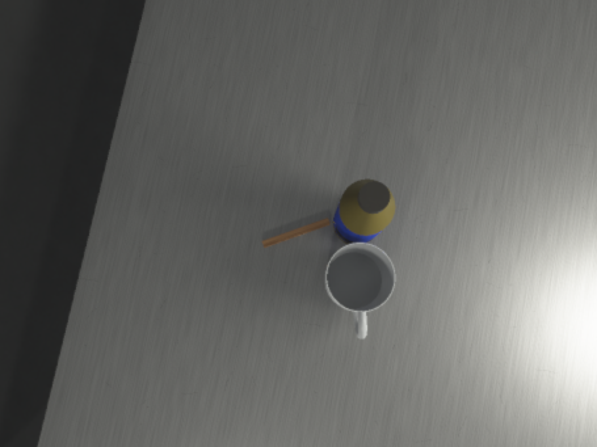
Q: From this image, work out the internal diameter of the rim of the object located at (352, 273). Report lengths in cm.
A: 7
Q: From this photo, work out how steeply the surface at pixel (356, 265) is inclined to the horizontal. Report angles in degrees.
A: 0
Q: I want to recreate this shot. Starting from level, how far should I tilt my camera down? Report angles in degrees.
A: 82
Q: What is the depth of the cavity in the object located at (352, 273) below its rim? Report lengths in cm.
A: 8
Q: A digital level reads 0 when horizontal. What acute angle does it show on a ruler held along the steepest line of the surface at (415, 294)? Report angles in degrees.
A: 0
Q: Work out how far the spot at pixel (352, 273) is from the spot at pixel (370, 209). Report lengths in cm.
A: 18
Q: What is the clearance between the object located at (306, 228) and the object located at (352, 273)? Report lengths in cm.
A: 4
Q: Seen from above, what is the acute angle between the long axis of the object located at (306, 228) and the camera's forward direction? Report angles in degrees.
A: 71
